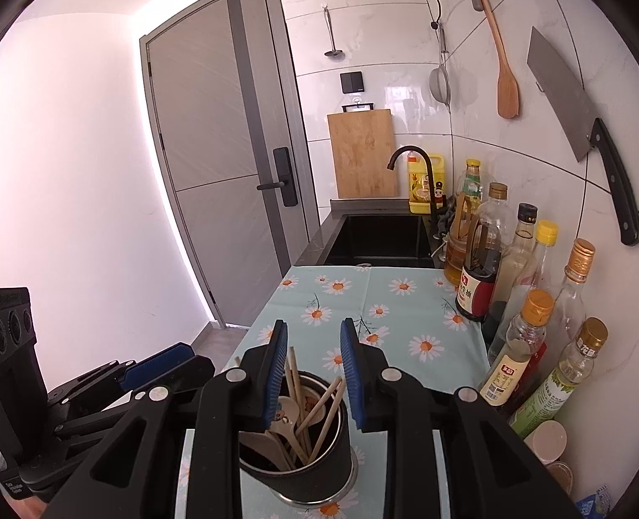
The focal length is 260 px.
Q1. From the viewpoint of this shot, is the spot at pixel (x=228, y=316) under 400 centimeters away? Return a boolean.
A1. True

